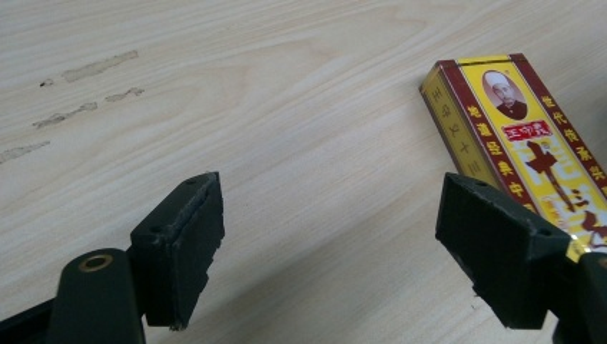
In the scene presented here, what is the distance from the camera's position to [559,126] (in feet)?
0.517

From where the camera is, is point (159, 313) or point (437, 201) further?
point (437, 201)

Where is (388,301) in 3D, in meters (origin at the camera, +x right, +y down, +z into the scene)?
(0.038, 0.057, 0.135)

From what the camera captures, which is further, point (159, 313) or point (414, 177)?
point (414, 177)

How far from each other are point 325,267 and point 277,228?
0.028 meters

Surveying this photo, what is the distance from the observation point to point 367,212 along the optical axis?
0.497 feet

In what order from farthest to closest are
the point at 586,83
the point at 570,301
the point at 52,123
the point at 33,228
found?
1. the point at 586,83
2. the point at 52,123
3. the point at 33,228
4. the point at 570,301

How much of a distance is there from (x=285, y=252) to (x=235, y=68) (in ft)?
0.356

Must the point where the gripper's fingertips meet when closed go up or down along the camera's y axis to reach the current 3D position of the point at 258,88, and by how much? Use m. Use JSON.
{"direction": "up", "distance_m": 0.054}

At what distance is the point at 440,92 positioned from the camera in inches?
6.71

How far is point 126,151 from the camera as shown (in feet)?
0.490

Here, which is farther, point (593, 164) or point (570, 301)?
point (593, 164)

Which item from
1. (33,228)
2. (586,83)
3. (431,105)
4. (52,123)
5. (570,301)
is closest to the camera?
(570,301)

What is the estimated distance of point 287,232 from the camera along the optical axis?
143 millimetres

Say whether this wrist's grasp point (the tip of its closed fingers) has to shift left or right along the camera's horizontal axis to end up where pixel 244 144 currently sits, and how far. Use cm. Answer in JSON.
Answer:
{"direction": "left", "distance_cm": 4.0}

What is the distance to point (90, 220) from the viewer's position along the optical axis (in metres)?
0.134

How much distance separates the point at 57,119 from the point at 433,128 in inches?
7.79

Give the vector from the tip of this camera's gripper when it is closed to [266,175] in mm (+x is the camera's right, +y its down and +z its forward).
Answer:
(-28, -5, 41)

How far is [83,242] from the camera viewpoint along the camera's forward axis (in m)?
0.130

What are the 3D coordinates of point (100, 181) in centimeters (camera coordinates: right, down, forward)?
(-9.3, 0.5, 14.2)

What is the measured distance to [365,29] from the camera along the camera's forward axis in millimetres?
206

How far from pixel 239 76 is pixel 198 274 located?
12.7 centimetres

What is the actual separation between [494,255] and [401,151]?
0.099m

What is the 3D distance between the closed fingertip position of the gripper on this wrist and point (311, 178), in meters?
0.043

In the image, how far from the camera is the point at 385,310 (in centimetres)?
13.4

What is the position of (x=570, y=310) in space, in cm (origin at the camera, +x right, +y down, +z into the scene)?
(5.4, 2.8, 6.2)

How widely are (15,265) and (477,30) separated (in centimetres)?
29.4
